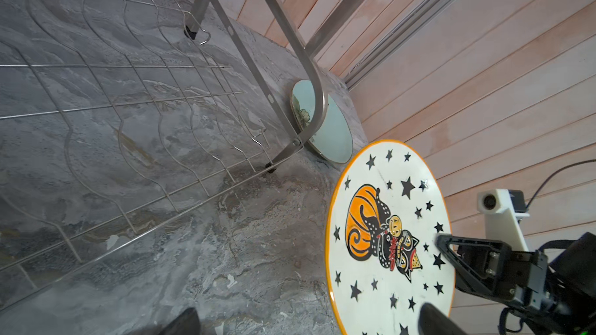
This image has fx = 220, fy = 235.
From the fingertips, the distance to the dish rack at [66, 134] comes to 26 centimeters.
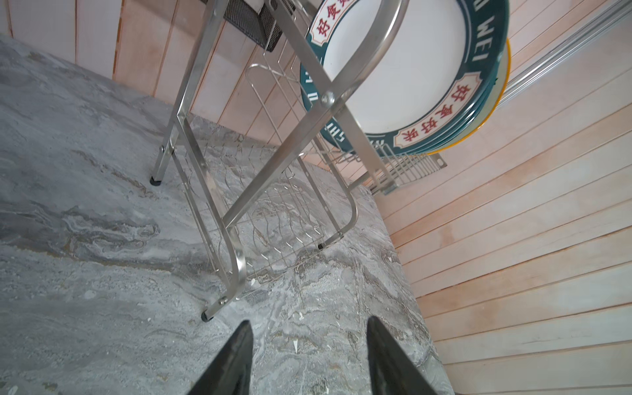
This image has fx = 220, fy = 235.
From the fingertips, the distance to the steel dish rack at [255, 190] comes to 14 centimeters.
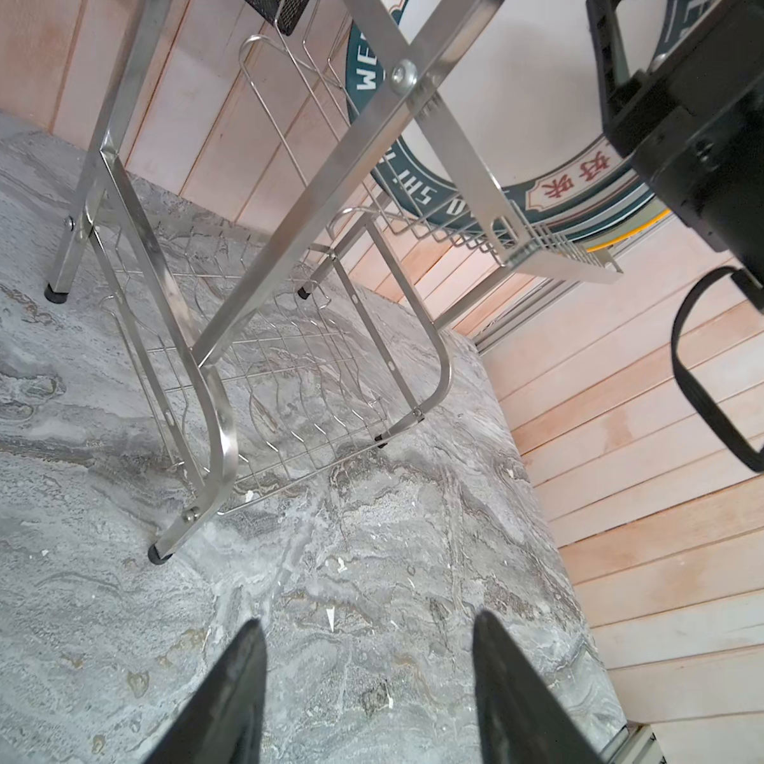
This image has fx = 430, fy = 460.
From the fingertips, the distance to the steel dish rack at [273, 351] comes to 44 centimeters.
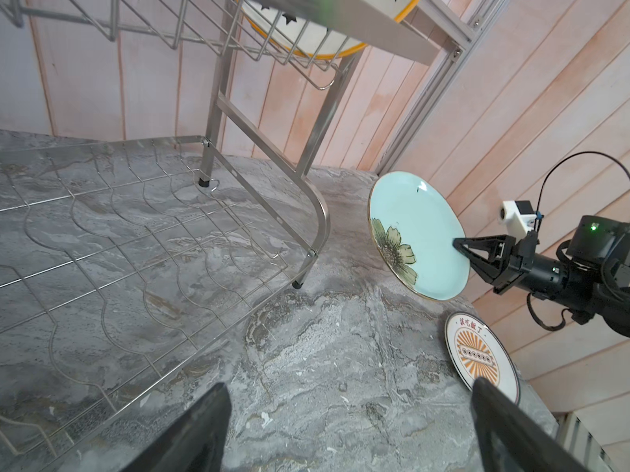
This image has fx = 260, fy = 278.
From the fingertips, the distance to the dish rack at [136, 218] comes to 39 centimeters.
